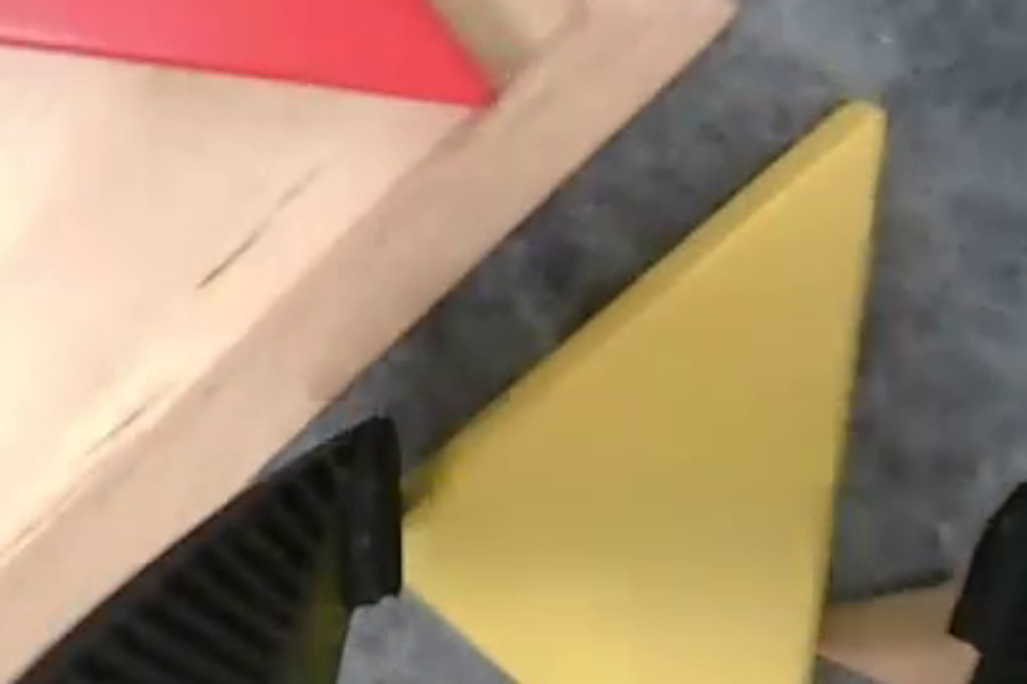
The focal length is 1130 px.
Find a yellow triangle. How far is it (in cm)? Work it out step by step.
Position in the image: (624, 526)
Edges: (446, 447), (831, 498)
Apparent span = sqrt((831 - 446)^2 + (498 - 447)^2) = 388 px
Physical span: about 4.1 cm
Depth = focal length * physical span / apparent span = 1130 * 4.1 / 388 = 11.9 cm
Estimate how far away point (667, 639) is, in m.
0.126
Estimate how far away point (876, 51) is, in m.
0.115
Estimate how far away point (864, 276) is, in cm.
11.3
